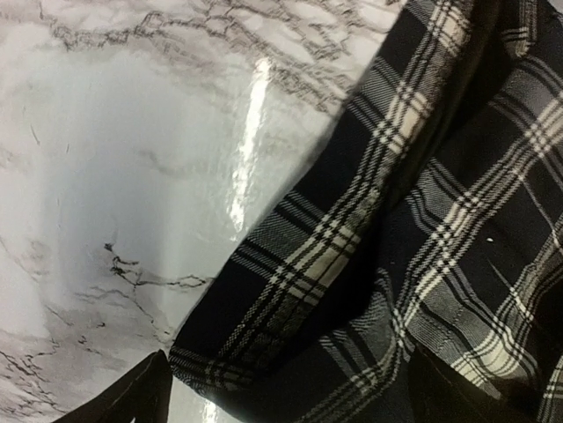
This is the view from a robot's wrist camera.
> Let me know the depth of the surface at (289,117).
0.118 metres
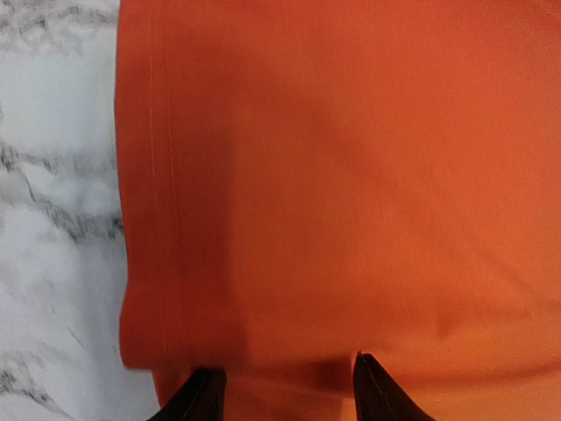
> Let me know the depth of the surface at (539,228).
0.114 metres
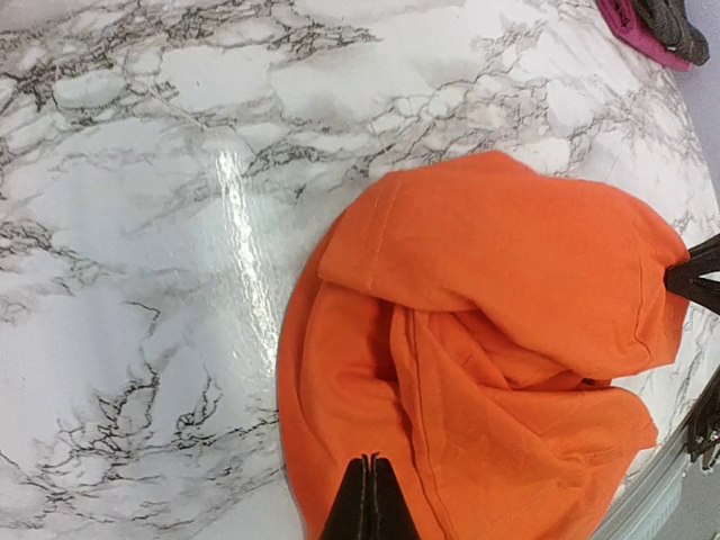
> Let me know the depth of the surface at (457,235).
0.138 metres
